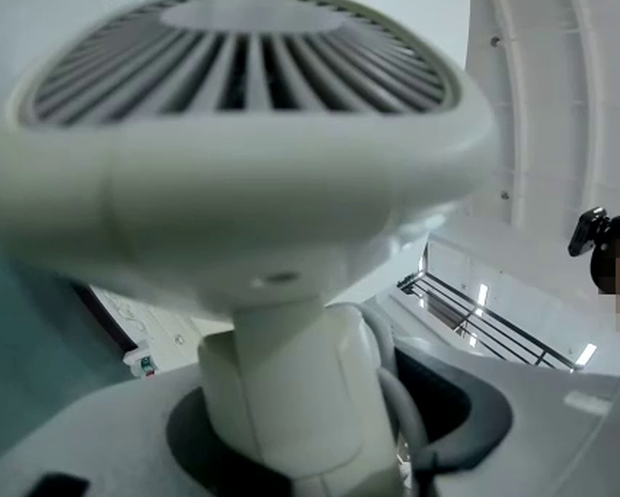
**Tell which is farther away: the spot at 437,378 or the spot at 194,324. Answer in a sentence.**
The more distant is the spot at 194,324.

**Which is nearest the camera out of the spot at 185,346 and the spot at 441,378? Answer in a sentence.**
That's the spot at 441,378.

**quick q: the spot at 453,363 under 3.4 cm from the cam? Yes or no?**
no

**How far away does the spot at 469,369 sit from the point where this was shot, in centimeters? Answer in a sentence.**
The spot at 469,369 sits about 6.2 cm away.

**What's the z-distance of the spot at 444,372 from the camera, in centimeters? Tell me briefly.**
About 6.3 cm from the camera.

